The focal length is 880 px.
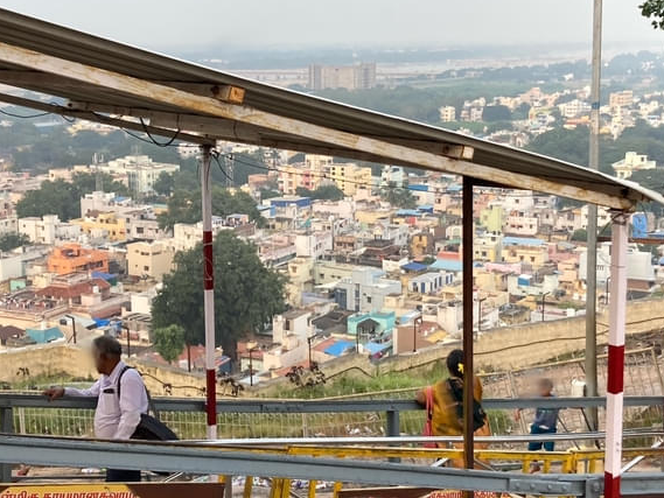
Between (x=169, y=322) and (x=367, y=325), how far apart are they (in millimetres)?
8692

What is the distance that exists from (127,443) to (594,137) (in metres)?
10.9

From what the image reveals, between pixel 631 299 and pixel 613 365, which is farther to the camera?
pixel 631 299

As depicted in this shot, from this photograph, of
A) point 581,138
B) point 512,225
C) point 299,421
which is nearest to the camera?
point 299,421

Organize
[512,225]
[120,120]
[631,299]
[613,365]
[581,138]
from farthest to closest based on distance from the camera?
[512,225]
[581,138]
[631,299]
[120,120]
[613,365]

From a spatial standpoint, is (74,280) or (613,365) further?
(74,280)

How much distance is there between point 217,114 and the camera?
8.86 feet

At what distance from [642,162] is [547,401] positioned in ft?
105

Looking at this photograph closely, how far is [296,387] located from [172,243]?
1802 cm

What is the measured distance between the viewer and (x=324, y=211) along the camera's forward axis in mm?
50352

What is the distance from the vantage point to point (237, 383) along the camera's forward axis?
2421 cm

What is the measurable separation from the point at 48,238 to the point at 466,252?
43.4 meters

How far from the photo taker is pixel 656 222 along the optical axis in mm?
9944

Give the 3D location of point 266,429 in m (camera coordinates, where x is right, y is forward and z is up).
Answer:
(-0.69, 9.27, -1.91)

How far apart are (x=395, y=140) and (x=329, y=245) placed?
139ft

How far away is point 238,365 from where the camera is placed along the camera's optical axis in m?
30.1

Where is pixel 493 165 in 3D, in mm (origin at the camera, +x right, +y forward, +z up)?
(589, 3217, 308)

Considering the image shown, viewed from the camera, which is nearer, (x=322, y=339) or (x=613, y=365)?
(x=613, y=365)

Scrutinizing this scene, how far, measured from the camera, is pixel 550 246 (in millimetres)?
44379

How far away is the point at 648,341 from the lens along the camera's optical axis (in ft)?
69.0

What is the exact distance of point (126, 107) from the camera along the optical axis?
4382mm

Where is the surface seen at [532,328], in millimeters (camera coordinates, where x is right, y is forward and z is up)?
(5757, 25306, -2275)

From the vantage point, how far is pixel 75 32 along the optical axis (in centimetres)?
233
